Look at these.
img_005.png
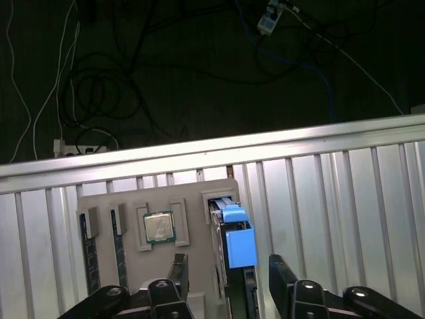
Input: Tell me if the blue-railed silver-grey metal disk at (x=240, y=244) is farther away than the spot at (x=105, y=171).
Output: no
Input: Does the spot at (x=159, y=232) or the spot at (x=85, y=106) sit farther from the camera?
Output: the spot at (x=85, y=106)
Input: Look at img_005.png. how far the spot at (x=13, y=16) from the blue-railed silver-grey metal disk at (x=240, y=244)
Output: roughly 154.0 cm
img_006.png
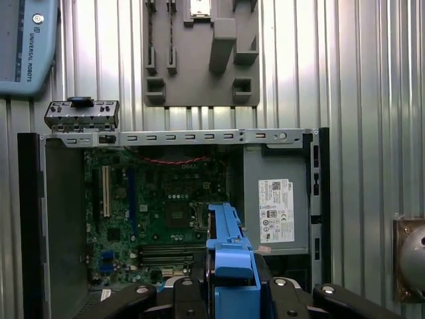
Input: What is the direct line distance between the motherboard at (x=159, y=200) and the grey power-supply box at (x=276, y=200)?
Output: roughly 21.7 cm
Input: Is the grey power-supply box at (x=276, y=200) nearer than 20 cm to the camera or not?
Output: no
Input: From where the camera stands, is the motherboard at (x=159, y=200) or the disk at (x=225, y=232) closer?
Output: the disk
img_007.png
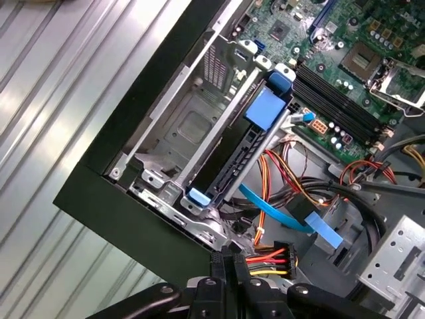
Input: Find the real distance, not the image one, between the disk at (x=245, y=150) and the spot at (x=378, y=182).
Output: roughly 20.6 cm
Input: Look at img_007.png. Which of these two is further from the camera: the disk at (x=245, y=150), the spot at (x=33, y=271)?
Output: the spot at (x=33, y=271)
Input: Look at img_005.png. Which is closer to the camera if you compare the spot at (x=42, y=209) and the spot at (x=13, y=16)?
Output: the spot at (x=42, y=209)
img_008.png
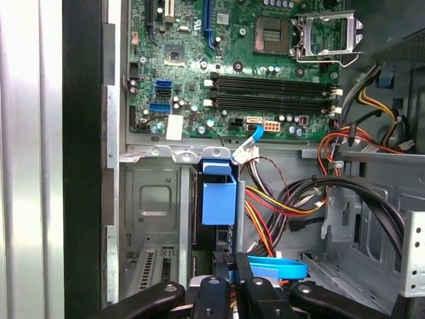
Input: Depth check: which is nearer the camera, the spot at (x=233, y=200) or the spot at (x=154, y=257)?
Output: the spot at (x=233, y=200)
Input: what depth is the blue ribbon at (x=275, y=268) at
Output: roughly 17.4 cm
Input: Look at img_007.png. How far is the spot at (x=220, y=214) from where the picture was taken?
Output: roughly 29.9 cm
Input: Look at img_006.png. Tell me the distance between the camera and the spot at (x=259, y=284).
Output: roughly 11.8 cm
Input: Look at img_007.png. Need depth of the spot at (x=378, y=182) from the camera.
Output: roughly 31.0 cm
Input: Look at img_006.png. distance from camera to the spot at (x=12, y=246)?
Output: roughly 46.2 cm
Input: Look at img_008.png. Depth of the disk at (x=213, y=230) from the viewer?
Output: roughly 16.8 cm
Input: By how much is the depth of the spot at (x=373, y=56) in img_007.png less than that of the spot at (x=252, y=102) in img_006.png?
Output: 13.7 cm
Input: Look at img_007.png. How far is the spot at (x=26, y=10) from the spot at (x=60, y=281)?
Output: roughly 36.5 cm
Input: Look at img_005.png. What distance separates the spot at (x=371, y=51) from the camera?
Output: roughly 120.2 cm
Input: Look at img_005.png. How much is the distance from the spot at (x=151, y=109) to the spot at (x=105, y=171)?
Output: roughly 87.2 cm
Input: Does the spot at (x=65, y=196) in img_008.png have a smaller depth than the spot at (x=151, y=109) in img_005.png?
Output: yes
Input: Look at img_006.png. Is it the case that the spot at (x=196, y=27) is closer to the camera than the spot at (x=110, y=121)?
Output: no
